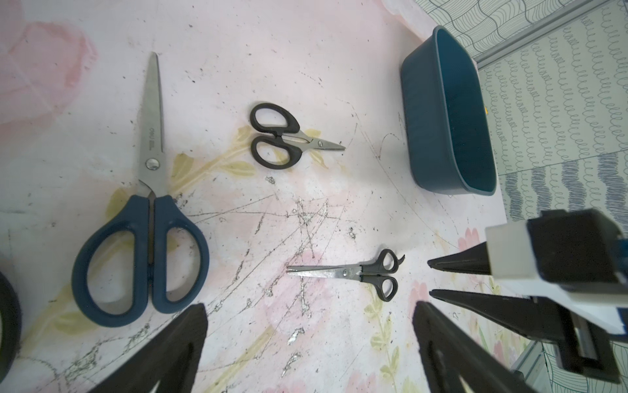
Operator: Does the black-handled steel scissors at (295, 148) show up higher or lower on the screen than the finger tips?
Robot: Higher.
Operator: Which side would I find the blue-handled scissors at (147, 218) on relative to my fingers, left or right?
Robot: Left.
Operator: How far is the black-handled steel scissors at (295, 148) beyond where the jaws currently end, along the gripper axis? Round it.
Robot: Roughly 15 cm.
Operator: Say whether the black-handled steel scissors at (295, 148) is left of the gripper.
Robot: Yep.
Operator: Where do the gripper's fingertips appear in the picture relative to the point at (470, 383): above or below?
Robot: Above.
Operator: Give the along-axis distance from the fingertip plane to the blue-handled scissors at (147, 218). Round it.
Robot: Roughly 5 cm.
